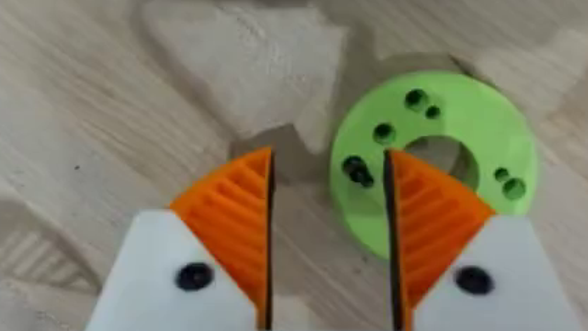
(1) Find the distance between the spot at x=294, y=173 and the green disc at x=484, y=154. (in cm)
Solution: 8.6 cm
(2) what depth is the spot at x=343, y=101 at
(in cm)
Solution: 23.1 cm
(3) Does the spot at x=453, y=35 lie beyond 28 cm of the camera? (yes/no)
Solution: no
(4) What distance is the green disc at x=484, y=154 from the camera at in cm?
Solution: 21.2 cm
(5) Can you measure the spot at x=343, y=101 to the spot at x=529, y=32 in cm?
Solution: 8.7 cm
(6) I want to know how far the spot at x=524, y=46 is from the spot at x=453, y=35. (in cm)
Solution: 3.1 cm
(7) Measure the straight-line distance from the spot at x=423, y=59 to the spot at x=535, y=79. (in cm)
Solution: 5.1 cm
